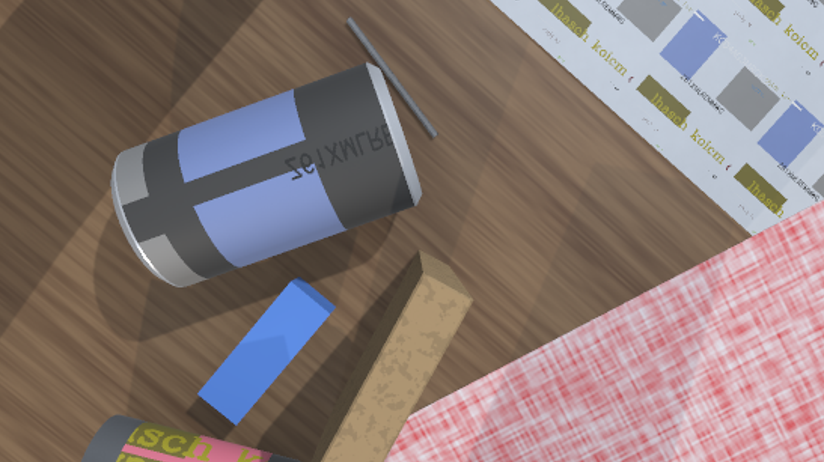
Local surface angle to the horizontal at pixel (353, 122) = 10 degrees
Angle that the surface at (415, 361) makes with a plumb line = 90 degrees
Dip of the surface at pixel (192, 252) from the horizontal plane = 39 degrees
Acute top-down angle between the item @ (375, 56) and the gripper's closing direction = 53 degrees
